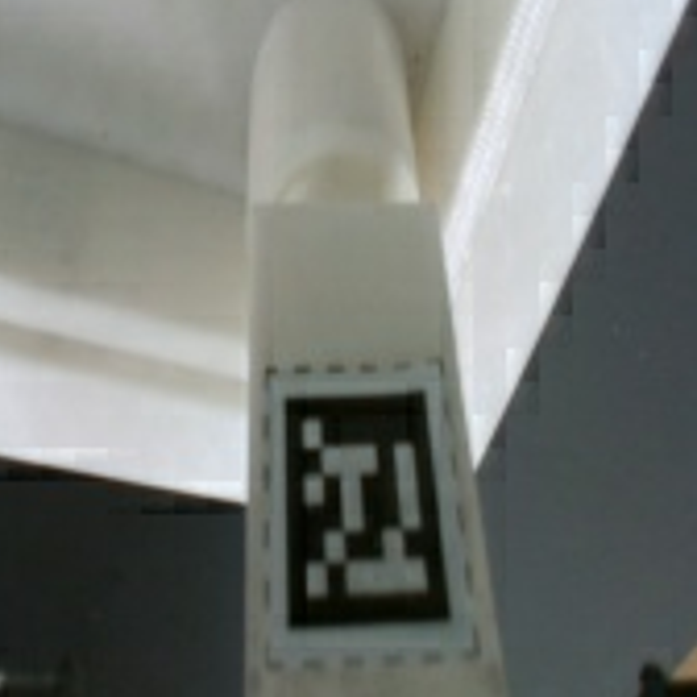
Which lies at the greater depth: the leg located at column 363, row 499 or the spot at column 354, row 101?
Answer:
spot at column 354, row 101
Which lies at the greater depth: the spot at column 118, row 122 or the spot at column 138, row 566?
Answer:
spot at column 138, row 566
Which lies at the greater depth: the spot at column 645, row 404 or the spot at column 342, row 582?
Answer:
spot at column 645, row 404
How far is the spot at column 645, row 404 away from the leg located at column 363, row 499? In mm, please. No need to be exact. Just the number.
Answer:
143
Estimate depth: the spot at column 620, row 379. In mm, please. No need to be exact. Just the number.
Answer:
194
